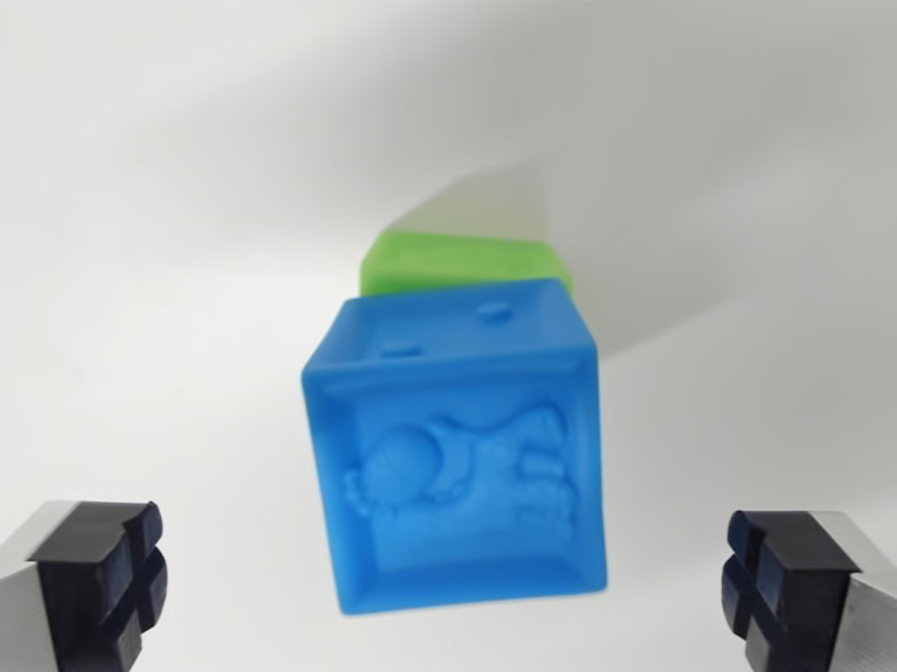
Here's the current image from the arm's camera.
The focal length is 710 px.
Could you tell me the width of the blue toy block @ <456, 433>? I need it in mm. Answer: 53
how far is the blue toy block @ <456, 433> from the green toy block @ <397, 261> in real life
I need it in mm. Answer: 61
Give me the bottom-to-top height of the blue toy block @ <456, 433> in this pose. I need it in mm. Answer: 103
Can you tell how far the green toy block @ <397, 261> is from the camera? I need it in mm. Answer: 181
